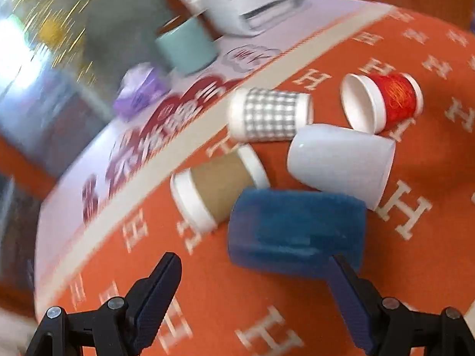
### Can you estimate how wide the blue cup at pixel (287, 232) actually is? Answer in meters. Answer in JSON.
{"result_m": 0.067}

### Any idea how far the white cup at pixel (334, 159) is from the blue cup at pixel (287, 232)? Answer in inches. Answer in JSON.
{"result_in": 2.9}

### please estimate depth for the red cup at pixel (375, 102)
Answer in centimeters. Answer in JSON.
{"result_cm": 19.7}

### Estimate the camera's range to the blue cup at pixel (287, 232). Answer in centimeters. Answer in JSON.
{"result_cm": 16.7}

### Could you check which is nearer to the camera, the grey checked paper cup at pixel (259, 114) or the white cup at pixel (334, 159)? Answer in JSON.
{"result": "white cup"}

